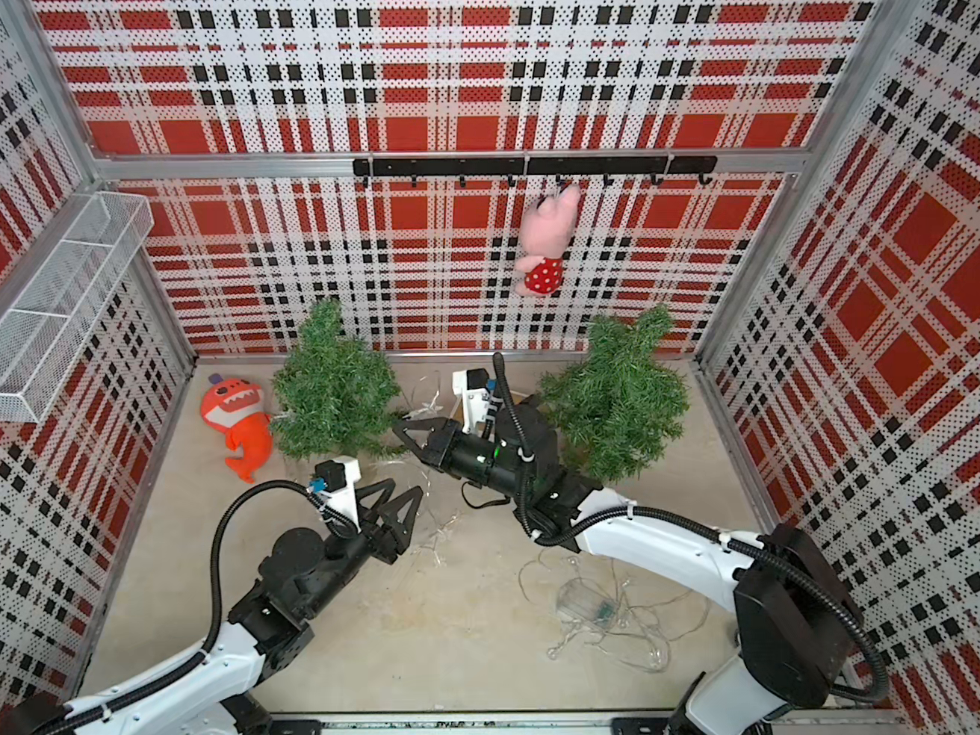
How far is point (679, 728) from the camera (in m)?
0.669
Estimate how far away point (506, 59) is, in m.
0.809
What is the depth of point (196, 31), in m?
0.779
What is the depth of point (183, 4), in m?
0.755
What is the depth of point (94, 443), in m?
0.948
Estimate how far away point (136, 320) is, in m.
1.083
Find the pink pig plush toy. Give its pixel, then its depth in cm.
(549, 225), 91.8 cm
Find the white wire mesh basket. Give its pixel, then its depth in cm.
(19, 375), 69.5 cm
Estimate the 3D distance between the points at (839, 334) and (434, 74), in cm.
76.1
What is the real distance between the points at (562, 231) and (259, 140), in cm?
53.1
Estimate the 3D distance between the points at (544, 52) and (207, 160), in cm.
56.0
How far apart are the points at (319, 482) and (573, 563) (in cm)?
49.1
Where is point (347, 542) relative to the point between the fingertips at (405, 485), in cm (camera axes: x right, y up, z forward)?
-6.8, -5.8, -8.3
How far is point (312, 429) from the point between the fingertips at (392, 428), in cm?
12.6
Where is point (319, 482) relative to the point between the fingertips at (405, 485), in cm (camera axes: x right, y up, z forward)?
-9.9, 1.8, -10.5
